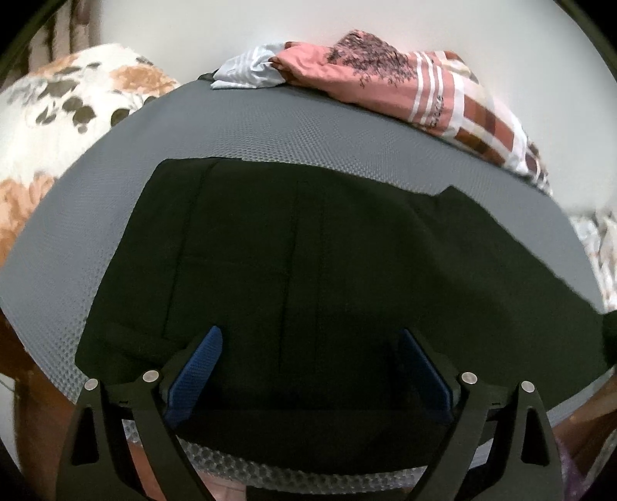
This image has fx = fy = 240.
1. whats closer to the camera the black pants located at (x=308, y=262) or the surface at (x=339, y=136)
the black pants located at (x=308, y=262)
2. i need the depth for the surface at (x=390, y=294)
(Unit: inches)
5.1 in
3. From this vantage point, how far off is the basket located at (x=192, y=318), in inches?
basket not visible
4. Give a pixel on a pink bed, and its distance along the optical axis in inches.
not in view
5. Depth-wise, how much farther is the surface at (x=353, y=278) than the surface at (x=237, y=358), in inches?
1.2 in
